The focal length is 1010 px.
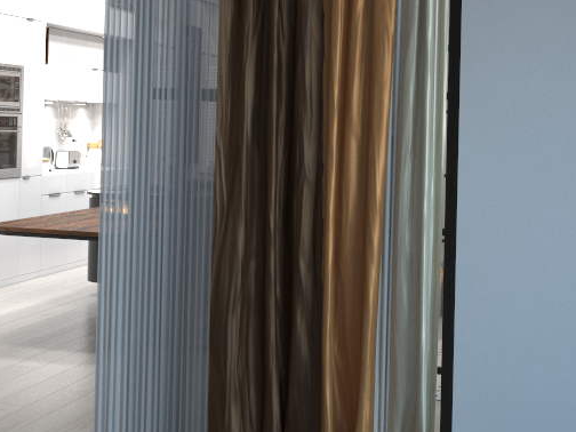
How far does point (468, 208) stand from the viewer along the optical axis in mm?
3596

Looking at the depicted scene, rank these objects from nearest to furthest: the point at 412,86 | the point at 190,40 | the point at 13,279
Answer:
the point at 412,86
the point at 190,40
the point at 13,279

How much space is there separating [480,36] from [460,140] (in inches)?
14.7

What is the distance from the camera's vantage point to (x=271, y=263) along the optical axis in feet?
11.9

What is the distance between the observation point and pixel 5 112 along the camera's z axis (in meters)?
8.81

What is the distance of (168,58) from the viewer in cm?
382

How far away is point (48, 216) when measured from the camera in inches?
285

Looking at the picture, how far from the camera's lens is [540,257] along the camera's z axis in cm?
354

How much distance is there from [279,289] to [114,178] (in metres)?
0.80

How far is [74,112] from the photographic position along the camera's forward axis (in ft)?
36.4

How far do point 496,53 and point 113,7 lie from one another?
1.49 metres

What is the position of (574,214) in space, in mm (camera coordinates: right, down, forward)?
(983, -7, 3493)

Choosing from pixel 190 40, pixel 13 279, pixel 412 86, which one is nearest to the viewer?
pixel 412 86

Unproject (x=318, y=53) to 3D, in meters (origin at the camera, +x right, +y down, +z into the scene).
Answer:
(0.11, -0.59, 3.62)

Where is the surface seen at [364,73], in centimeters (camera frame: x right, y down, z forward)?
(27, -51, 359)

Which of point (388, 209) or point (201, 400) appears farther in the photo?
point (201, 400)

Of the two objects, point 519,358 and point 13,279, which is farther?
point 13,279

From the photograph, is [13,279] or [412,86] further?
[13,279]

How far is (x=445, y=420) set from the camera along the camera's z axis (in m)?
3.89

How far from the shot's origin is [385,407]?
145 inches

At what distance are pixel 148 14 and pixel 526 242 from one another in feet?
5.39

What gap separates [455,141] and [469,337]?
726 millimetres

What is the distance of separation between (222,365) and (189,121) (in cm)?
91
